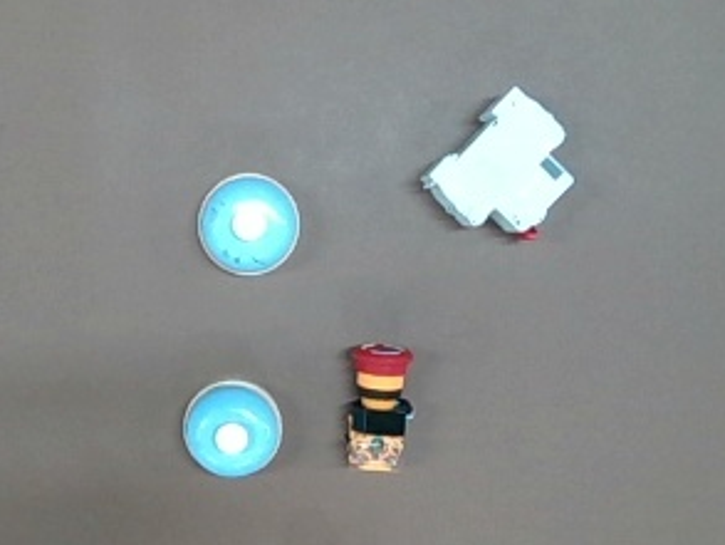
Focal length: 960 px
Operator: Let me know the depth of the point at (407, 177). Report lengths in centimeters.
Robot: 62.8 cm
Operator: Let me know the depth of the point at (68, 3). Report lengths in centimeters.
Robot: 59.9 cm
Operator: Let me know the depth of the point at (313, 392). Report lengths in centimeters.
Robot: 62.7 cm
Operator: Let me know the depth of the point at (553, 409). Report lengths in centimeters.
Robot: 64.4 cm
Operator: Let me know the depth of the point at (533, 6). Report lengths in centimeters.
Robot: 63.1 cm
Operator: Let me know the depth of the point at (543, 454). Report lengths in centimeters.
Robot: 64.5 cm
